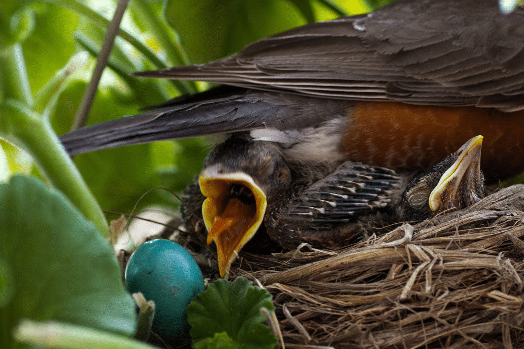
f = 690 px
Q1. Between point (262, 249) and the blue robin egg at (165, 284), how far is it in mm?
A1. Roughly 61 millimetres.

Q2. Does the blue robin egg sit beyond the 80 millimetres mark from the camera?
A2. Yes.

Q3. Find the distance between point (62, 287) and the camera. Give it in mm.
A3. Roughly 148 millimetres.

Q4. Roughly how much farther back than point (301, 289) is point (262, 249) in mm?
A4. Roughly 46 millimetres.

Q5. How far away from the viewer does point (487, 79) sit in mm?
A5. Roughly 241 millimetres.

